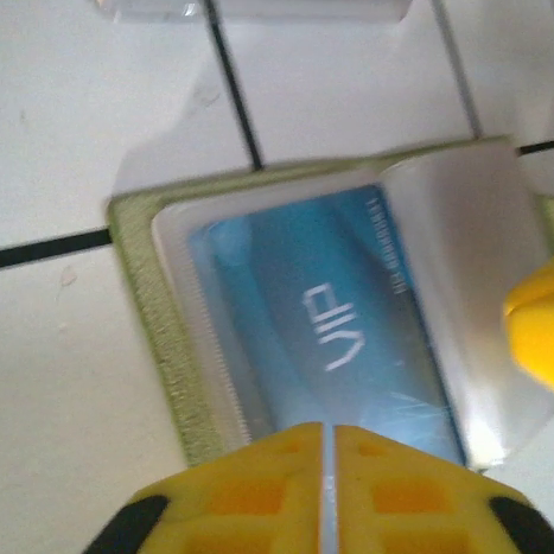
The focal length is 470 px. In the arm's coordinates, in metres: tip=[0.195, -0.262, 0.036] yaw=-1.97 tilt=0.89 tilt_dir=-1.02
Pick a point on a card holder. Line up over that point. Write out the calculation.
Card holder: pixel (173, 346)
Going straight down, the gripper lands at: (266, 435)
Gap right in the picture: about -0.025 m
Gap up in the picture: about 0.020 m
Picture right, in the arm's axes = (cos(yaw), sin(yaw)) = (cos(-1.97), sin(-1.97)) = (-0.389, -0.921)
Picture up, in the arm's axes = (-sin(yaw), cos(yaw)) = (0.921, -0.389)
Move = gap right * picture right + gap up * picture up = -0.025 * (-0.389, -0.921) + 0.020 * (0.921, -0.389) = (0.028, 0.015) m
Target = tip + move = (0.195, -0.262) + (0.028, 0.015) = (0.223, -0.247) m
Length of the move = sqrt(0.028^2 + 0.015^2) = 0.032 m
Lined up to begin with (within 0.02 m)? 0.032 >= 0.02, so no
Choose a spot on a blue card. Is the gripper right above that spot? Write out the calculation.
Blue card: pixel (311, 333)
Going straight down, the gripper lands at: (266, 435)
Gap right in the picture: about 0.005 m
Gap up in the picture: about 0.024 m
Picture right, in the arm's axes = (cos(yaw), sin(yaw)) = (cos(-1.97), sin(-1.97)) = (-0.389, -0.921)
Picture up, in the arm's axes = (-sin(yaw), cos(yaw)) = (0.921, -0.389)
Move = gap right * picture right + gap up * picture up = 0.005 * (-0.389, -0.921) + 0.024 * (0.921, -0.389) = (0.020, -0.014) m
Target = tip + move = (0.195, -0.262) + (0.020, -0.014) = (0.215, -0.276) m
Length of the move = sqrt(0.020^2 + (-0.014)^2) = 0.024 m
Lined up (within 0.02 m)? 0.024 >= 0.02, so no
